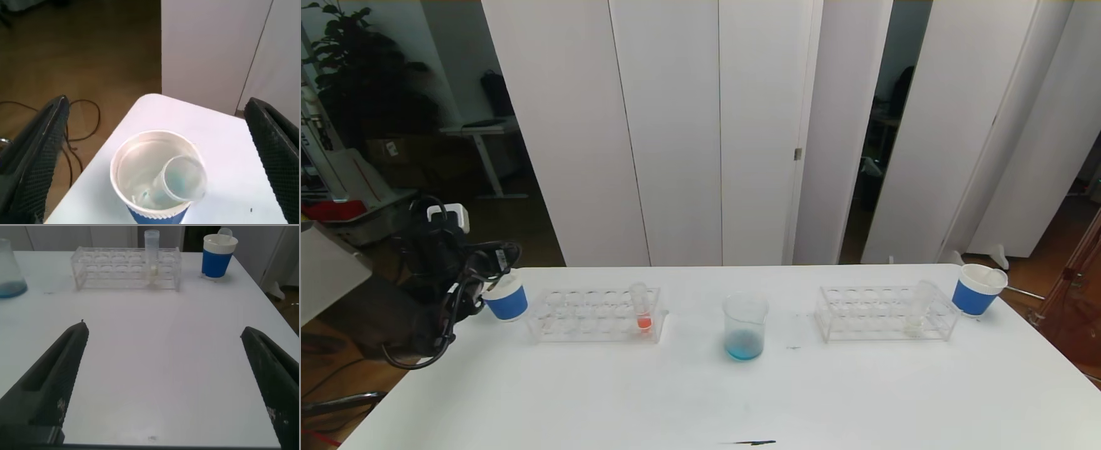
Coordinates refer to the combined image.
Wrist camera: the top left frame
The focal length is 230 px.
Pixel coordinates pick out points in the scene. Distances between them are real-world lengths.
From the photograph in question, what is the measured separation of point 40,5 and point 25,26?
0.515 metres

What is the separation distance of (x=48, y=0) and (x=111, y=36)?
1.340 metres

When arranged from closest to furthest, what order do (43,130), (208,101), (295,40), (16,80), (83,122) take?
(43,130), (295,40), (208,101), (83,122), (16,80)

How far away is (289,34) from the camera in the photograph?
35.06 inches

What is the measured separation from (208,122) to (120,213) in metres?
0.174

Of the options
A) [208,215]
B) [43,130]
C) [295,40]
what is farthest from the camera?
[295,40]

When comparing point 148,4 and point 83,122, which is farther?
point 148,4

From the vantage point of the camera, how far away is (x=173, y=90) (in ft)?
3.929

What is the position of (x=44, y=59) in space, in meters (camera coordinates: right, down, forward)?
(-0.887, -0.443, 1.892)

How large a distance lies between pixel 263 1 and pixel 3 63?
196.2 centimetres

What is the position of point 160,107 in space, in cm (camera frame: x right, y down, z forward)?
(1.6, -0.7, 36.6)

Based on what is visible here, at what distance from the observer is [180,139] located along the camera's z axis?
0.208 m

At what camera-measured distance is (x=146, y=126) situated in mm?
340

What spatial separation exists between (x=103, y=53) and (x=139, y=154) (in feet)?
5.951

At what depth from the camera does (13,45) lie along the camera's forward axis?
6.829 ft

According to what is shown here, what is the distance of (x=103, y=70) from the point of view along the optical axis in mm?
1728

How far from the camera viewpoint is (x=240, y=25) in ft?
3.015

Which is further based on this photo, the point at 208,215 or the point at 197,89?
the point at 197,89

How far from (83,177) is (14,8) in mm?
3094

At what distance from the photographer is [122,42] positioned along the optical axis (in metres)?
1.990

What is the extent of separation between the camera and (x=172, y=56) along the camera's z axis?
1.055m

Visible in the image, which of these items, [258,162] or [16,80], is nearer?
[258,162]

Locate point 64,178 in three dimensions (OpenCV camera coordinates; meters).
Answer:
(-0.428, 0.333, 1.136)
